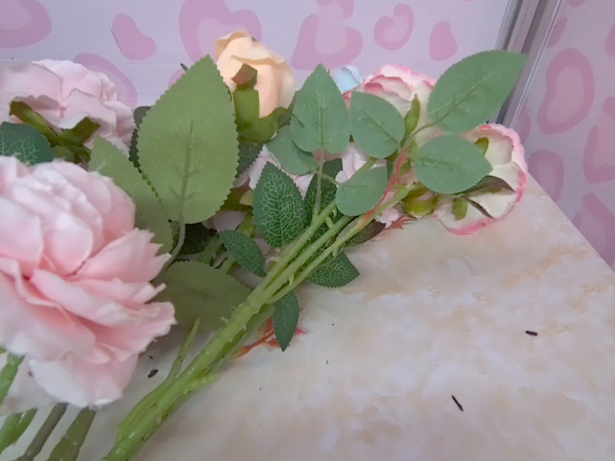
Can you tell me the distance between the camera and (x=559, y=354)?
0.221 m

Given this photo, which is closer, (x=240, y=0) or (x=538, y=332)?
(x=538, y=332)

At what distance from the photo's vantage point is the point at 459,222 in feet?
0.979

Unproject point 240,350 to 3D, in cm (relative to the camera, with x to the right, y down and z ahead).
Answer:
(-3.5, 6.0, 21.2)

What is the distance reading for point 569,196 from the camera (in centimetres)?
38.5

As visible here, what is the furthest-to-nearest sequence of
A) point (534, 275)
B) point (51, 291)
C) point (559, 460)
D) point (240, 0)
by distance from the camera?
1. point (240, 0)
2. point (534, 275)
3. point (559, 460)
4. point (51, 291)

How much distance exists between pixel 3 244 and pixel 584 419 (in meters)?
0.248

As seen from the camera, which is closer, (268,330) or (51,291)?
(51,291)

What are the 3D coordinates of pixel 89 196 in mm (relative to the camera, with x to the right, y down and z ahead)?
(-62, -9, 121)

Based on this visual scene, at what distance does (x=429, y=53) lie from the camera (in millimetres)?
435

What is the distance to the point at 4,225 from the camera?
0.104m

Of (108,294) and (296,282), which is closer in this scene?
(108,294)

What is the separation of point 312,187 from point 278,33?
0.236 m

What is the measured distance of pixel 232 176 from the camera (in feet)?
0.627

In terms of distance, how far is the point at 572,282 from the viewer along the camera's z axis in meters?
0.263

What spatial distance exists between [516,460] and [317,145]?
0.184 meters

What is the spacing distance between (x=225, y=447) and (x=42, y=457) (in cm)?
7.8

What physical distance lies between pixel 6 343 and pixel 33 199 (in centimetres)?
3.4

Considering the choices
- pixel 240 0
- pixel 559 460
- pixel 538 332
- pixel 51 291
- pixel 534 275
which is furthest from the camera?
pixel 240 0

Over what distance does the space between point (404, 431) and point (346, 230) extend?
0.328 feet

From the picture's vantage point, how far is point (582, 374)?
0.698 feet

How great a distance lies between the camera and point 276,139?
0.241 m

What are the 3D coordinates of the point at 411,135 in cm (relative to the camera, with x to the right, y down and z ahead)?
(6.1, -5.1, 24.3)
